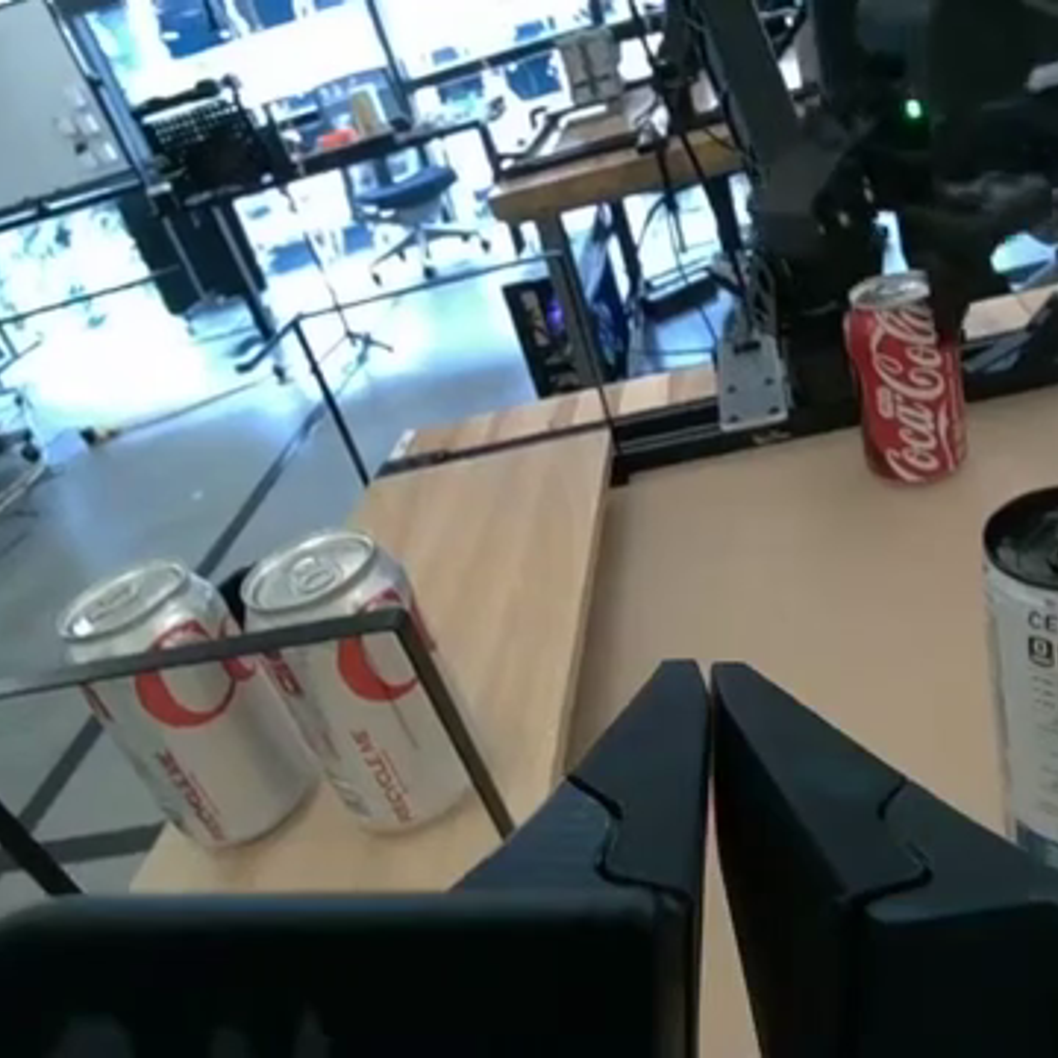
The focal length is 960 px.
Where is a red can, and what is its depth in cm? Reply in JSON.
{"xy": [909, 371], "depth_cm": 57.2}
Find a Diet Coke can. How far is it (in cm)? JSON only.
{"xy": [333, 574], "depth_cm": 36.1}
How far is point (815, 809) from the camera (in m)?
0.070
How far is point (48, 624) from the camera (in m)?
2.671
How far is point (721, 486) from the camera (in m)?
0.685
